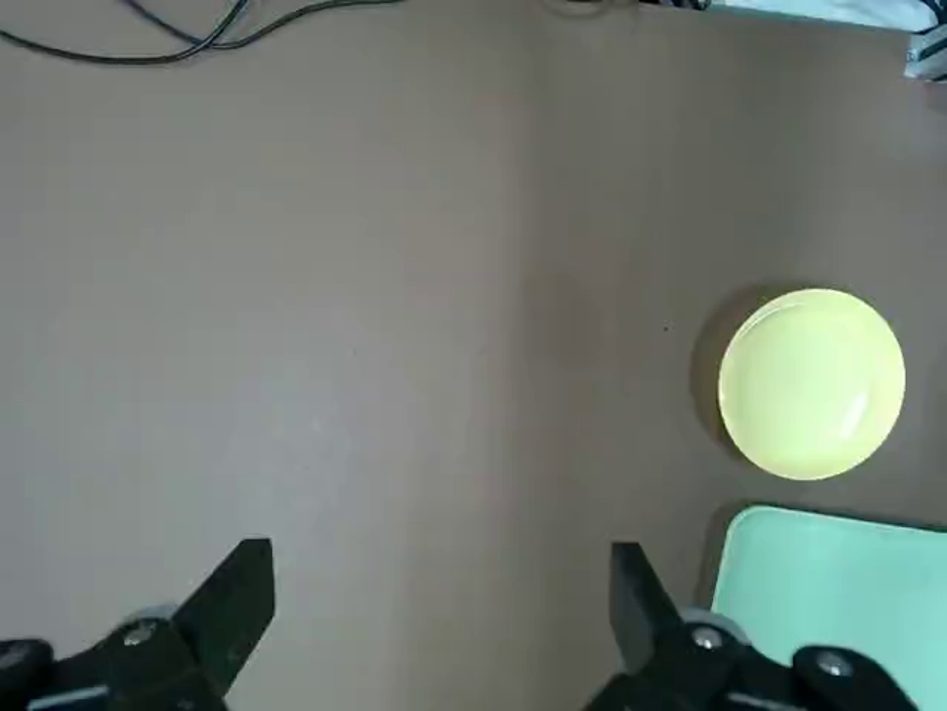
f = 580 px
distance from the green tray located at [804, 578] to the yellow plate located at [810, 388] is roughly 195 millimetres
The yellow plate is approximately 184 millimetres in width.
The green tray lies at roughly 580 millimetres from the camera.
